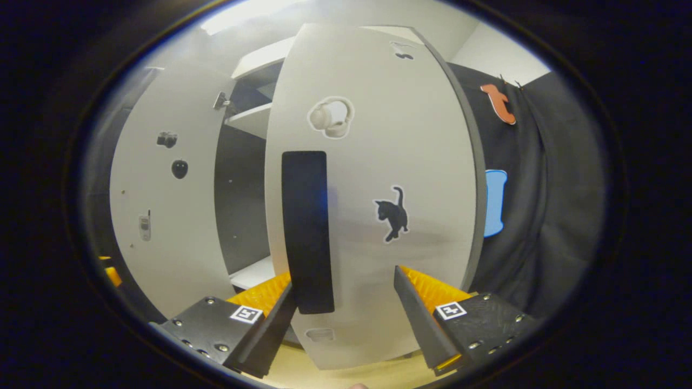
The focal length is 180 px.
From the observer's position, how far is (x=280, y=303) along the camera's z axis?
8.5 cm

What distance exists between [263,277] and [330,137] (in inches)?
15.44

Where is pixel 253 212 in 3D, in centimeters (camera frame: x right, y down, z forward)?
(-26.7, 4.4, 44.8)

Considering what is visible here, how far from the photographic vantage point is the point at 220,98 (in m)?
0.25

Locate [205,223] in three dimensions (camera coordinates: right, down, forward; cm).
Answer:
(-28.5, 5.7, 26.0)

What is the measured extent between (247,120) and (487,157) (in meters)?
0.80

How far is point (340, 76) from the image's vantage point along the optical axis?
0.15m

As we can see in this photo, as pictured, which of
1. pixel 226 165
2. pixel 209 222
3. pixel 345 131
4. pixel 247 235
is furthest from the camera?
pixel 247 235

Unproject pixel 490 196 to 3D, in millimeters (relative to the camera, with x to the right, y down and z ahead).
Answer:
(546, -8, 486)

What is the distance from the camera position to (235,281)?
30.2cm

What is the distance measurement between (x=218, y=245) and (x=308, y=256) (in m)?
0.31

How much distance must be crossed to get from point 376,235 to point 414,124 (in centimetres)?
13.3

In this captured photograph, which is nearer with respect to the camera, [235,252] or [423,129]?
[423,129]

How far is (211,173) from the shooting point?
0.28 meters

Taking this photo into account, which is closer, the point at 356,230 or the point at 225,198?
the point at 356,230

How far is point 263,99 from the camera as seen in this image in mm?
429

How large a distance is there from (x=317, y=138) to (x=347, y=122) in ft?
0.11

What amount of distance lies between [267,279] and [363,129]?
40.6 cm

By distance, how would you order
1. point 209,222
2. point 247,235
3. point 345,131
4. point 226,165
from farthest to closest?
point 247,235, point 226,165, point 209,222, point 345,131

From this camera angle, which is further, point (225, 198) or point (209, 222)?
point (225, 198)

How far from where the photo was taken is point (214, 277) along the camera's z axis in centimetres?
25.1

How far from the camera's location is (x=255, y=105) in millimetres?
400

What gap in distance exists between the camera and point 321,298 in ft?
0.39
